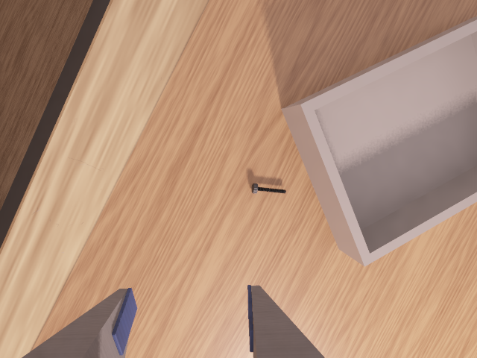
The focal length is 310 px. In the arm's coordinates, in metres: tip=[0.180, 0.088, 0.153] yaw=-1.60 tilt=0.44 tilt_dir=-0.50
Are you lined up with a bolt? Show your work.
Bolt: at (257, 189)
Where the gripper would land: (182, 230)
Error right in the image ~ 0.053 m
Error up in the image ~ 0.028 m
Image right, in the arm's axes = (cos(yaw), sin(yaw)) = (cos(-1.60), sin(-1.60)) = (-0.029, -1.000)
Image up, in the arm's axes = (-sin(yaw), cos(yaw)) = (1.000, -0.029)
Move = error right * image right + error up * image up = 0.053 * (-0.029, -1.000) + 0.028 * (1.000, -0.029) = (0.026, -0.054) m
New position = tip + move = (0.180, 0.088) + (0.026, -0.054) = (0.206, 0.034) m
Length of the move = sqrt(0.026**2 + (-0.054)**2) = 0.060 m
Lined up (within 0.02 m)? 0.060 >= 0.02, so no
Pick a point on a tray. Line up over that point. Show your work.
Tray: at (394, 144)
Where the gripper would land: (182, 230)
Error right in the image ~ 0.164 m
Error up in the image ~ 0.056 m
Image right, in the arm's axes = (cos(yaw), sin(yaw)) = (cos(-1.60), sin(-1.60)) = (-0.029, -1.000)
Image up, in the arm's axes = (-sin(yaw), cos(yaw)) = (1.000, -0.029)
Move = error right * image right + error up * image up = 0.164 * (-0.029, -1.000) + 0.056 * (1.000, -0.029) = (0.051, -0.166) m
New position = tip + move = (0.180, 0.088) + (0.051, -0.166) = (0.231, -0.078) m
Length of the move = sqrt(0.051**2 + (-0.166)**2) = 0.174 m
Lined up to begin with (within 0.02 m)? 0.174 >= 0.02, so no
